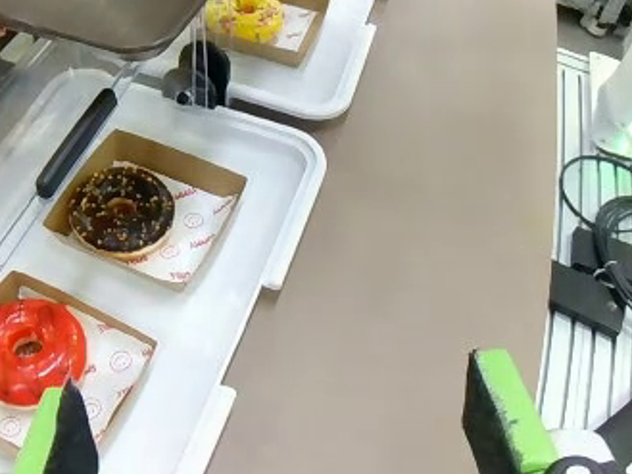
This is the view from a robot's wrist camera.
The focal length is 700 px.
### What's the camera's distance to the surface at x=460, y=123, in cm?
76.5

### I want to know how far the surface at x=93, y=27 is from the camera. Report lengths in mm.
453

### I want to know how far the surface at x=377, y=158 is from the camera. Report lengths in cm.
71.3

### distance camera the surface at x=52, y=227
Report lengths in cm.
57.0

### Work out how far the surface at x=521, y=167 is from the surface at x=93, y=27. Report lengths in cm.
48.2

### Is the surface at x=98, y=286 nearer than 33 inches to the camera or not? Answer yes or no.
Yes

